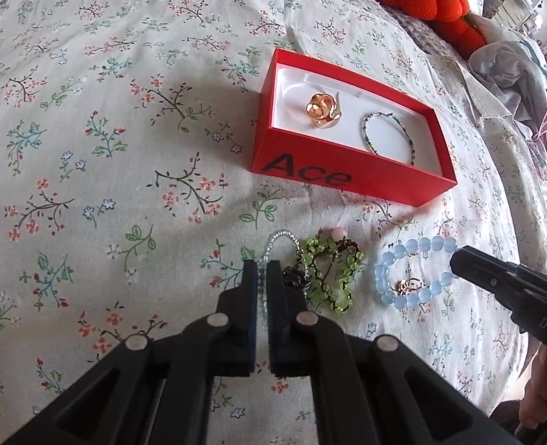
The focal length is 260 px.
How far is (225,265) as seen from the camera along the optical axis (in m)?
0.168

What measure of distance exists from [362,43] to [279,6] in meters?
0.155

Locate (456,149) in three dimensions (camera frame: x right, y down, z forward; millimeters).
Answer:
(292, -108, 327)

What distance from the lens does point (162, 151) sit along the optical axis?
0.179 metres

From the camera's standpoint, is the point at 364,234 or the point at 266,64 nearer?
the point at 364,234

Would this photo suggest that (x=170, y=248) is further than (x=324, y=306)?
No

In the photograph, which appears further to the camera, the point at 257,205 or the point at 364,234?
the point at 364,234

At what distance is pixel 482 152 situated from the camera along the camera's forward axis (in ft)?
1.163

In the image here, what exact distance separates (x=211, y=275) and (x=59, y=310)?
10.7 cm

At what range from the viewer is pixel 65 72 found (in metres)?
0.163

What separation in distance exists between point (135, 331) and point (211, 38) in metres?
0.316

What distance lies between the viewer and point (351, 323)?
0.581 feet

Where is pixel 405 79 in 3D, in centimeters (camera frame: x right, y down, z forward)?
(24.1, -24.9, 37.1)

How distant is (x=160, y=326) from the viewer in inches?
5.50

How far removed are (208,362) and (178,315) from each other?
0.094m

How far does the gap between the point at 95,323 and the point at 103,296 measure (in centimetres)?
1.9

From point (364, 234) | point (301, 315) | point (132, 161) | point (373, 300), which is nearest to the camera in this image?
point (301, 315)

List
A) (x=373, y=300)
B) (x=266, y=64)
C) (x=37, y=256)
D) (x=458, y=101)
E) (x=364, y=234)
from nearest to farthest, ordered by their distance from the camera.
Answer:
1. (x=37, y=256)
2. (x=373, y=300)
3. (x=364, y=234)
4. (x=266, y=64)
5. (x=458, y=101)

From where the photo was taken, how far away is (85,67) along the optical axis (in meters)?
0.173

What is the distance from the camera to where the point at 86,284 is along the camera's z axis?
0.131m

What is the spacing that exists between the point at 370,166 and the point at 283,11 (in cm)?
30.5

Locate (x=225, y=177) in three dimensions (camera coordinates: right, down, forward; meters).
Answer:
(-0.036, -0.033, 0.192)

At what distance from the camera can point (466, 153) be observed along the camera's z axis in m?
0.335
